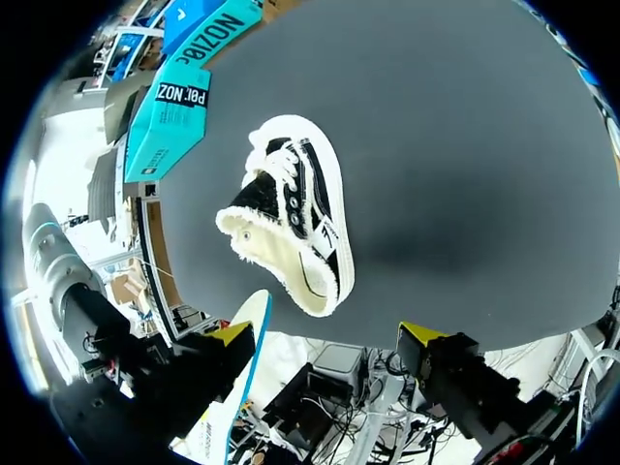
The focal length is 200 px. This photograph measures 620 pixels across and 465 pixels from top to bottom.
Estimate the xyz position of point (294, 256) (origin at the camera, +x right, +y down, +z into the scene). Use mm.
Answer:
(-37, 13, 269)

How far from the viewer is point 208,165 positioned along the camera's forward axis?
366 millimetres

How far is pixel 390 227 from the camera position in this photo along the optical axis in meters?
0.23

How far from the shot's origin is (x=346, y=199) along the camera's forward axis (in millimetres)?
248

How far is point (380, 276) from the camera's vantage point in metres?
0.25

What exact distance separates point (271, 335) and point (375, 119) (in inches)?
68.40

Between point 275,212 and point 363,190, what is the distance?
11.6 cm

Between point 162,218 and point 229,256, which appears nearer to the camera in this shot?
point 229,256

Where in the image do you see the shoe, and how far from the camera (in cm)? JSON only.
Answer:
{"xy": [291, 224], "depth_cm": 17.7}

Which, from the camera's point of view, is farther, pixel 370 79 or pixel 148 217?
pixel 148 217

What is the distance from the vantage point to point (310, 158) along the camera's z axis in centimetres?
21.3

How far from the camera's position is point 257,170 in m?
0.20

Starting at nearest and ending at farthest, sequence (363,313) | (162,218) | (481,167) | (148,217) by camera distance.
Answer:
(481,167), (363,313), (162,218), (148,217)

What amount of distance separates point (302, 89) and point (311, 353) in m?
1.56

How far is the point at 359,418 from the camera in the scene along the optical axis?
2.765 ft

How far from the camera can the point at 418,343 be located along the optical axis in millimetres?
75

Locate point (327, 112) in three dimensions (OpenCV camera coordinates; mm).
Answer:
(7, -182, 233)

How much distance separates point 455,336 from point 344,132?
248mm
